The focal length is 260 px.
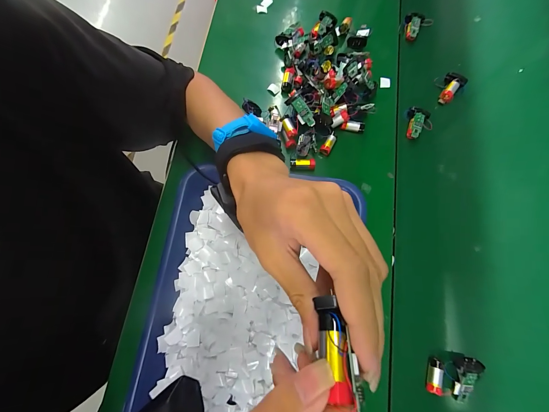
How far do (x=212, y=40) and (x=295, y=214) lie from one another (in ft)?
1.545

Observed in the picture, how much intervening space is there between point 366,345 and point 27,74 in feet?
0.958

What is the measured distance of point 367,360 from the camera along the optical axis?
0.115 m

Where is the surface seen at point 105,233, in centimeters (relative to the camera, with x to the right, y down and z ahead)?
(-21.7, 3.5, 33.4)

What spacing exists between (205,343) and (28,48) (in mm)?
328

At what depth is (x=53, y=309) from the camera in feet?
0.986

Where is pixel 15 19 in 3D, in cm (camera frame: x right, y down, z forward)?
(-17.5, -12.6, 17.5)

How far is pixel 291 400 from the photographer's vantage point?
0.113m

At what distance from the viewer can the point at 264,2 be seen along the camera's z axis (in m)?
0.476

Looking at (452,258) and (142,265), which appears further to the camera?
(452,258)

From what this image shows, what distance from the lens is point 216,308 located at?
0.332 meters

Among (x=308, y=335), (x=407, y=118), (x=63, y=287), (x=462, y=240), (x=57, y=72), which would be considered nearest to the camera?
(x=308, y=335)

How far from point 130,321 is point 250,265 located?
0.182 metres

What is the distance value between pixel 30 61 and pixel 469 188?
648 mm

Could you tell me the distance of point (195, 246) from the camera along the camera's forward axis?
0.347 meters

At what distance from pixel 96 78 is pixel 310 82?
26.6 centimetres

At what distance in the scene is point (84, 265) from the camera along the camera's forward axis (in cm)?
32.4

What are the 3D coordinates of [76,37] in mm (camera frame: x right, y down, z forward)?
(-161, -136, 210)

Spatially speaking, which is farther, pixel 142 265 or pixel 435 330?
pixel 435 330

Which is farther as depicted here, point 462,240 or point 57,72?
point 462,240

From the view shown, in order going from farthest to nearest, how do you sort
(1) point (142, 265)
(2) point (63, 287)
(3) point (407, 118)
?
(3) point (407, 118), (1) point (142, 265), (2) point (63, 287)

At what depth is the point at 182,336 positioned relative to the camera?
321 mm

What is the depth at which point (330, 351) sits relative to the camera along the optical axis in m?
0.120
